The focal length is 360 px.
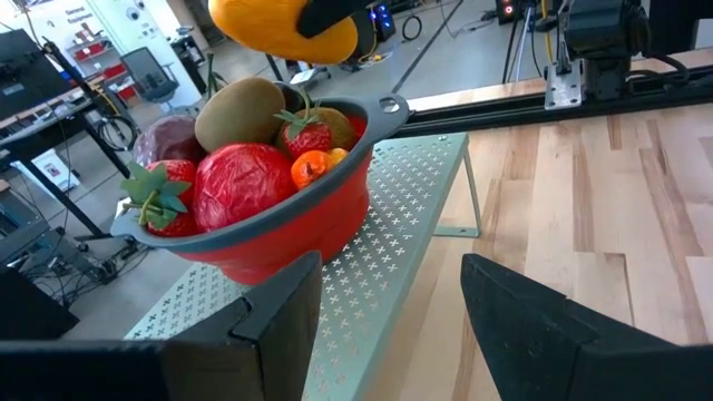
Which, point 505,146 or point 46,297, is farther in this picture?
point 46,297

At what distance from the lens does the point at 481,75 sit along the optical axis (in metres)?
2.862

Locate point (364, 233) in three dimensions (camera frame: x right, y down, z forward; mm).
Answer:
(4, 24, 288)

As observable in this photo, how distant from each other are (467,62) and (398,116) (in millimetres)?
3296

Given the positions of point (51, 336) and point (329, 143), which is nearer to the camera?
point (329, 143)

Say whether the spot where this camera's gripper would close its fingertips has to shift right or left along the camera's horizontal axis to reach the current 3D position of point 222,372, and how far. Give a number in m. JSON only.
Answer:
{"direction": "left", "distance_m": 0.028}

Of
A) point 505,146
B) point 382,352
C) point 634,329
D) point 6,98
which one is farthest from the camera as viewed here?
point 6,98

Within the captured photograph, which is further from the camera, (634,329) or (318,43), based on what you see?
(318,43)

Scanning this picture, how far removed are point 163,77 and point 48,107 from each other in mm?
2317

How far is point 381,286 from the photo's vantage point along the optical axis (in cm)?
23.7

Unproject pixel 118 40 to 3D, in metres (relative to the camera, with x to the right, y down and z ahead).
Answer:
(-2.909, -1.969, 4.304)

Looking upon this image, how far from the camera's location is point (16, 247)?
2175 millimetres

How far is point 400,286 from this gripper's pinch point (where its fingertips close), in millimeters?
128

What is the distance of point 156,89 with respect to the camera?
4645mm

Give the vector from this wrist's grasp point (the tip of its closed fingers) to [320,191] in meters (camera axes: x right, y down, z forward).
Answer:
(-0.033, -0.026, 0.102)

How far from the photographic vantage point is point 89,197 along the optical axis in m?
3.651

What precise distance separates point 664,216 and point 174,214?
1.454ft

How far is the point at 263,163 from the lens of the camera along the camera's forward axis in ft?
0.736

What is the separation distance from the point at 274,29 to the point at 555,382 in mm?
245

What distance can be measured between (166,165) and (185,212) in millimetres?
31

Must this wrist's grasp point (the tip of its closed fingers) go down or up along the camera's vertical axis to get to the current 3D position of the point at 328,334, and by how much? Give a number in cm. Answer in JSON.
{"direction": "down", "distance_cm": 6.1}

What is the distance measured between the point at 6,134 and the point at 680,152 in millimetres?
3494

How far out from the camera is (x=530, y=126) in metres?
0.569

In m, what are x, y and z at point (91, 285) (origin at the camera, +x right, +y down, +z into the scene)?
(-1.907, 0.585, 2.541)

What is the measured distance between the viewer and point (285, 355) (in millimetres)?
71

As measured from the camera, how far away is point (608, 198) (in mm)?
401

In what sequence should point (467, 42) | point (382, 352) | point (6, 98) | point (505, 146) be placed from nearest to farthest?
point (382, 352), point (505, 146), point (6, 98), point (467, 42)
